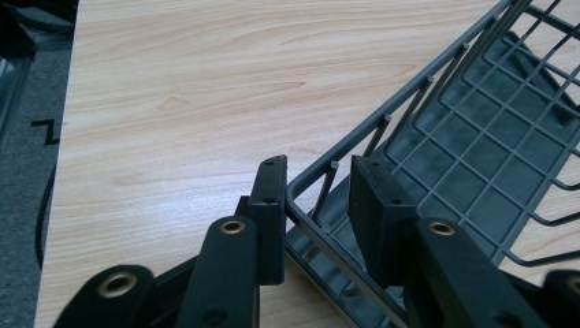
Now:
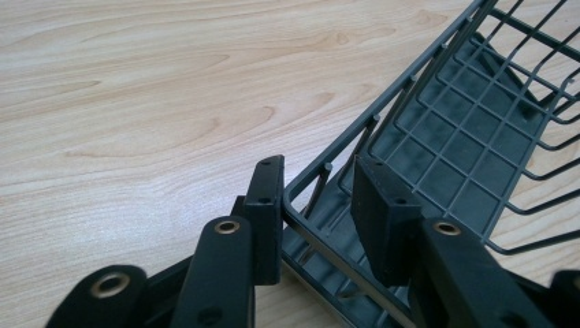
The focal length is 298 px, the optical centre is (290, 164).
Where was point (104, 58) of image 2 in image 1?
[303, 60]
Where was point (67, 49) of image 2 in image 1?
[270, 51]
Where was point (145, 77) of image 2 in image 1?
[343, 81]
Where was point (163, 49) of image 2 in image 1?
[353, 56]
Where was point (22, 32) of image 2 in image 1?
[231, 33]
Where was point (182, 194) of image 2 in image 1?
hidden
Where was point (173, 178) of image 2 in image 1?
hidden
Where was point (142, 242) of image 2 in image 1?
hidden
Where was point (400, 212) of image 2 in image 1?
on the gripper
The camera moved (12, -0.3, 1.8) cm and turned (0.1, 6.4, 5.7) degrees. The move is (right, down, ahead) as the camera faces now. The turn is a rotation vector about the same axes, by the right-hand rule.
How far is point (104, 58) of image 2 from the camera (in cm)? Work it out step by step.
In image 1: (303, 60)
Lens distortion: small
With the camera's turn undone = (303, 60) rotated by (-0.1, -6.4, -5.7) degrees = (259, 61)
Shift in x = 259 - 104 = 155 px
Pixels from centre = 259 - 290 = -31 px
Depth = (focal length · move right - pixels from centre · move ahead) / shift = (298 · 12 - (-31) · 1.8) / 155 = (3576 - (-55.8)) / 155 = 3631.8 / 155 = 23.4 cm
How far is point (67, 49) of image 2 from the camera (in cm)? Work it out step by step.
In image 1: (270, 51)
Lens distortion: small
With the camera's turn undone = (270, 51) rotated by (-0.1, -6.4, -5.7) degrees = (225, 54)
Shift in x = 225 - 67 = 158 px
Pixels from centre = 225 - 290 = -65 px
Depth = (focal length · move right - pixels from centre · move ahead) / shift = (298 · 12 - (-65) · 1.8) / 158 = (3576 - (-117)) / 158 = 3693 / 158 = 23.4 cm
